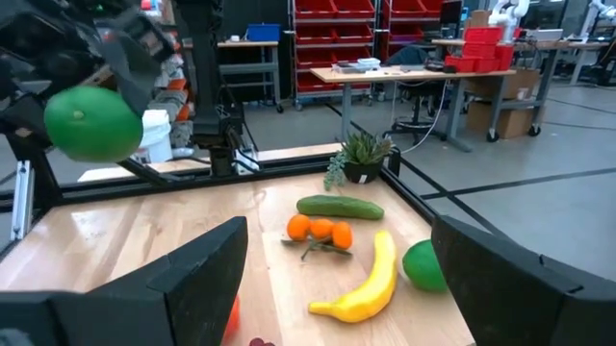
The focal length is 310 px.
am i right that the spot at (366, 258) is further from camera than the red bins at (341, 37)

No

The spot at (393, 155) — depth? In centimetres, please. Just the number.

79.4

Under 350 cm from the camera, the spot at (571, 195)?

Yes

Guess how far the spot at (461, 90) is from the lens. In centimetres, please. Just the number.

301.9

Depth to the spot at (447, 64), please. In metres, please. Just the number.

2.770

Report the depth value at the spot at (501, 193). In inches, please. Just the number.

90.7

